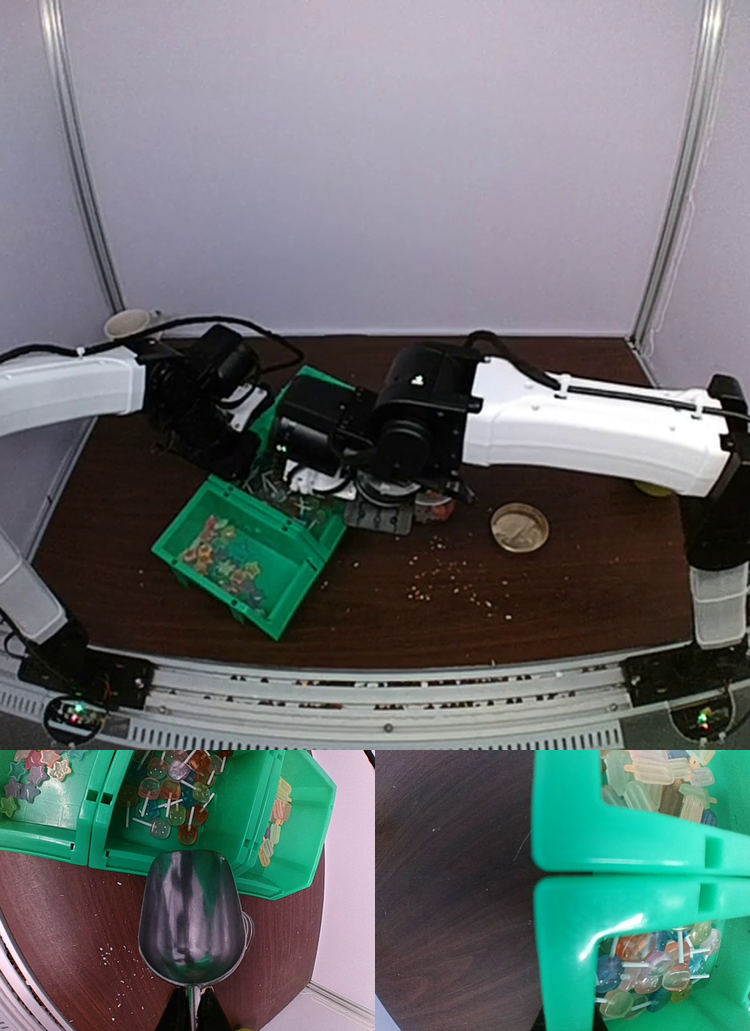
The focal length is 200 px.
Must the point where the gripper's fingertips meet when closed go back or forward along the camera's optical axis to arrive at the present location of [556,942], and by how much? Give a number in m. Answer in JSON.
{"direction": "back", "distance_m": 0.049}

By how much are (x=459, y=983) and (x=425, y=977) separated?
5.2 centimetres

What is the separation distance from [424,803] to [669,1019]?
309mm

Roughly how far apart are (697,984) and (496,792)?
10.25 inches

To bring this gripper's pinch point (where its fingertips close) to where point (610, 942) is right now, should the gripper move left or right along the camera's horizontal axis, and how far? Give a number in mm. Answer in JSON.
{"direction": "right", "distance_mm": 23}

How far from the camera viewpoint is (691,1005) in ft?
0.407

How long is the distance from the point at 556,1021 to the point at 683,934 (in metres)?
0.107

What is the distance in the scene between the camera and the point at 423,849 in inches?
6.62

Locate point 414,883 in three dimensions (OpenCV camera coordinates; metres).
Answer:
(-0.168, -0.014, 0.172)

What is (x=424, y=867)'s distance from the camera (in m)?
0.170

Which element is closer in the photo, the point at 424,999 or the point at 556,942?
the point at 556,942

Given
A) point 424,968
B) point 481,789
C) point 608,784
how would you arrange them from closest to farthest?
1. point 608,784
2. point 481,789
3. point 424,968

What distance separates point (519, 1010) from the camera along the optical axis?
0.188 metres

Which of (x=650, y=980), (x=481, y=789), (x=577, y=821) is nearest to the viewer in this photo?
(x=577, y=821)

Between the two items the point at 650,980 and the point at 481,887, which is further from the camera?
the point at 481,887

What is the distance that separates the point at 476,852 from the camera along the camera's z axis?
0.168m

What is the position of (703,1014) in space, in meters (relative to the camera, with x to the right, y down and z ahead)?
(0.109, 0.094, 0.113)

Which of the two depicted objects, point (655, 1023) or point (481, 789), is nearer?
point (655, 1023)

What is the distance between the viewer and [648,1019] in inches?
4.72

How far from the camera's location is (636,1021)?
119mm

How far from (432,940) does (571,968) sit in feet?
0.669

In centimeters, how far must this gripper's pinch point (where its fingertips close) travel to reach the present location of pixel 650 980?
5.8

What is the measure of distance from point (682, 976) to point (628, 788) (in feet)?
0.433

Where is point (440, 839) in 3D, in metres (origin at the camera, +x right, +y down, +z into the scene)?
(-0.129, -0.058, 0.167)

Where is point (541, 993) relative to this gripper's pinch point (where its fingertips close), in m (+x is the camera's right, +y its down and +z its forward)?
(-0.028, 0.046, 0.092)

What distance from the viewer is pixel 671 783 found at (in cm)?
9.7

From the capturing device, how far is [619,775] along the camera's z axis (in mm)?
93
